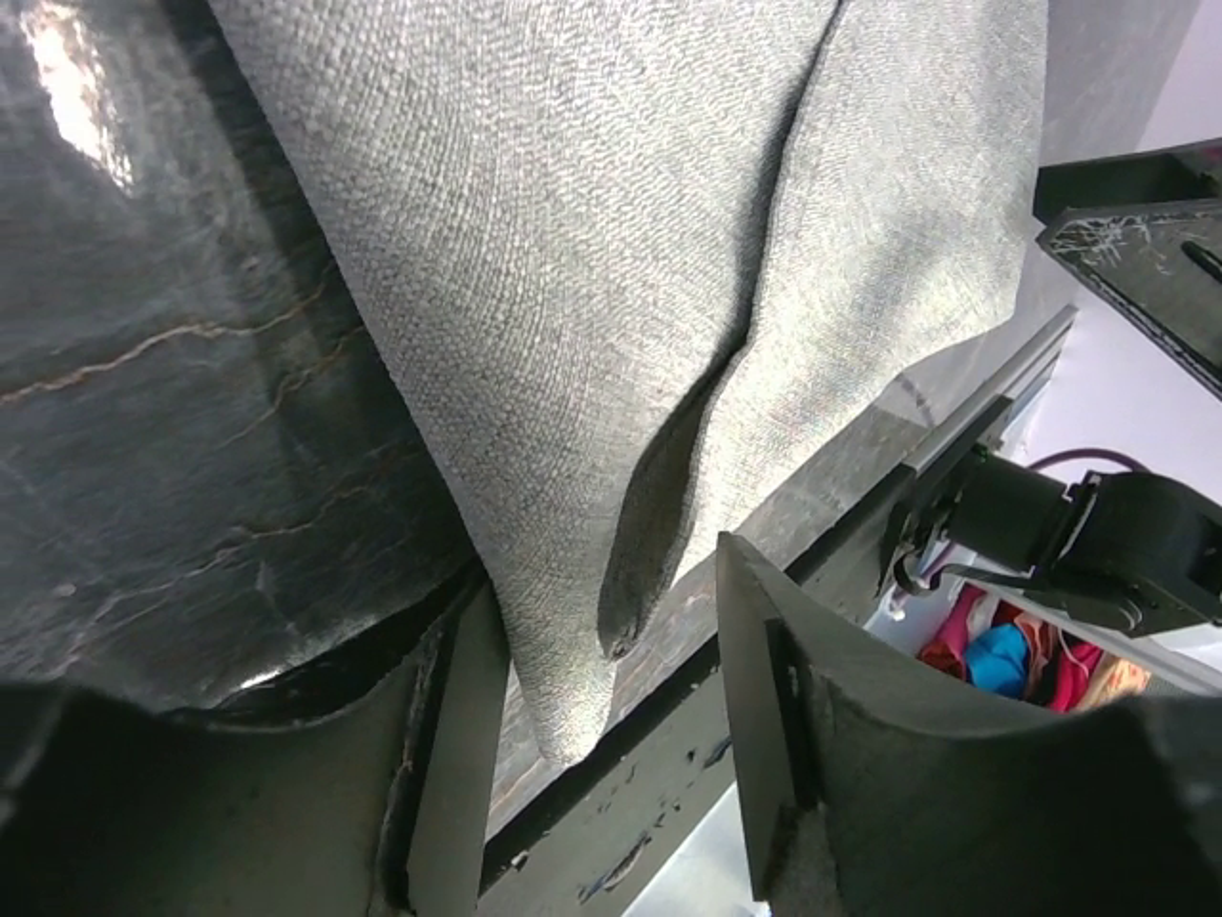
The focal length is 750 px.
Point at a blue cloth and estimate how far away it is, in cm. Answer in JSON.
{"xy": [995, 658], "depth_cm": 81.7}
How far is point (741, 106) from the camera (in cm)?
14.1
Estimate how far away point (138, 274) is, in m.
0.080
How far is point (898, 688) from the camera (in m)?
0.076
